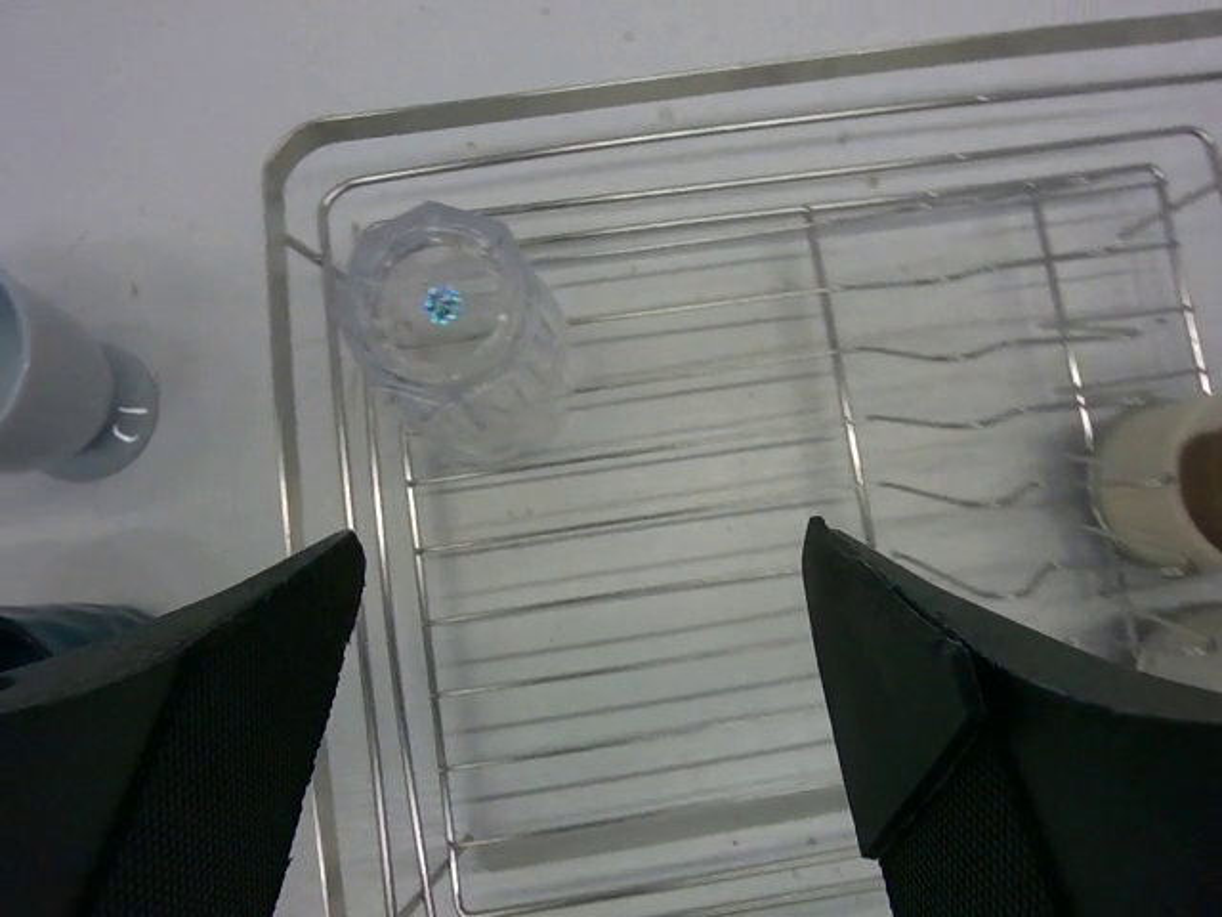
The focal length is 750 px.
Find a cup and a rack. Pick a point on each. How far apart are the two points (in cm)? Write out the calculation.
Cup: pixel (1156, 476), depth ≈ 28.8 cm
Rack: pixel (892, 335), depth ≈ 35.4 cm
Offset across the image ≈ 10.4 cm
Depth offset = 35.4 - 28.8 = 6.6 cm
Total distance = √(offset across the image² + depth offset²) = √(10.4² + 6.6²) = 12.3 cm
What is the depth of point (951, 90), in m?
0.372
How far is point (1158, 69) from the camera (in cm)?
37.6
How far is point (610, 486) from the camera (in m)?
0.342
